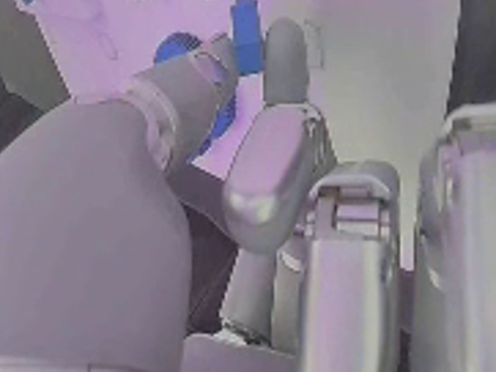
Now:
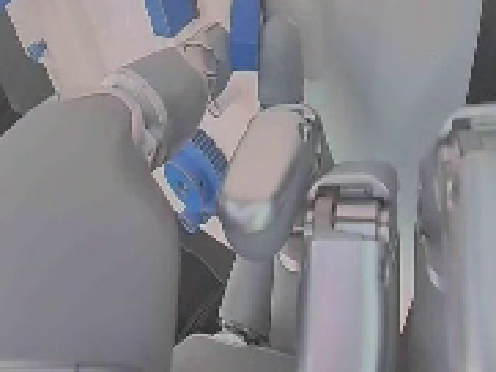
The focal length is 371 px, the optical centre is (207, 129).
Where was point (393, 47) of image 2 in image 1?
out of view
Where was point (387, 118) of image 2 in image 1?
out of view
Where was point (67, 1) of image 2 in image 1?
out of view
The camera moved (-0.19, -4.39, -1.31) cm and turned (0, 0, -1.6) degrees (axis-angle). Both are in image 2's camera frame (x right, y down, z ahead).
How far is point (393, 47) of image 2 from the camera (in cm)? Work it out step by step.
In image 1: out of view, so can't triangulate
Depth by eye ≈ 11.1 cm
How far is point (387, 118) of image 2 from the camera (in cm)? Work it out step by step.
In image 1: out of view, so can't triangulate
Depth by eye ≈ 12.6 cm
